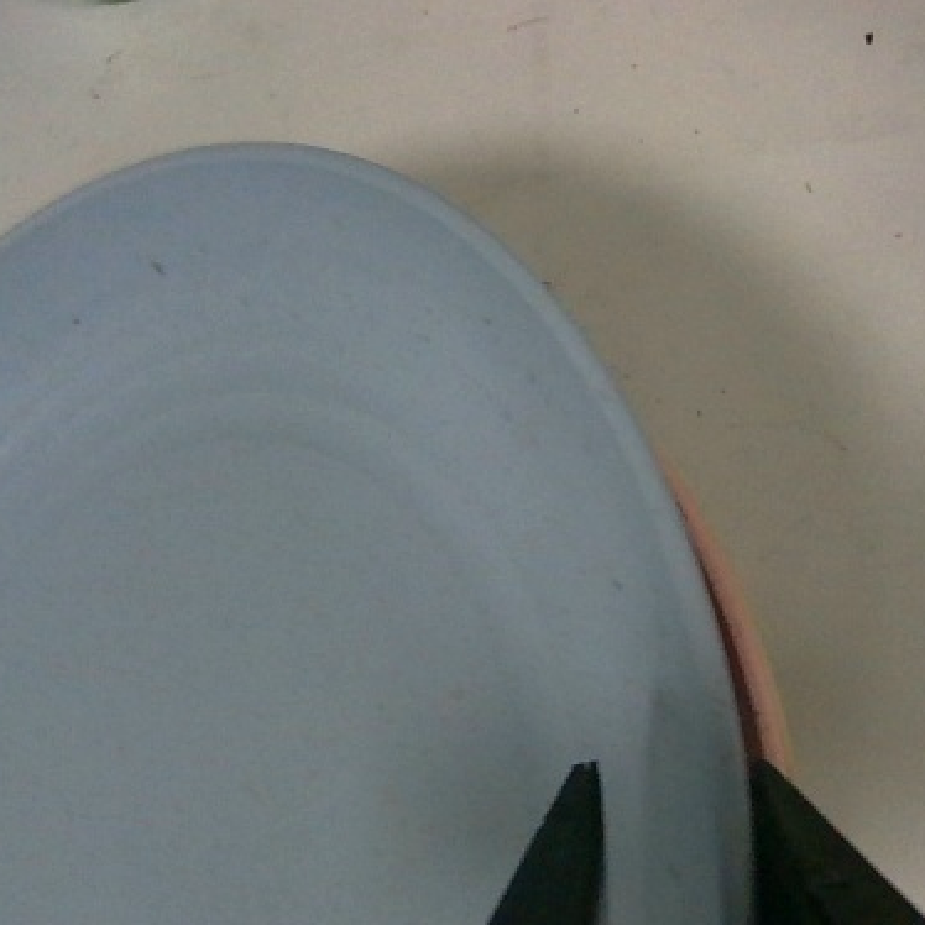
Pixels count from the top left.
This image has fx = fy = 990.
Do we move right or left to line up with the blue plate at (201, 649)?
Pretty sure it's left.
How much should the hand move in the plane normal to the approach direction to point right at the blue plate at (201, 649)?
Move the gripper 2.5 in left and 0.9 in down.
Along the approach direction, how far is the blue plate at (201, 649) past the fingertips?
The blue plate at (201, 649) is 2.2 in ahead.
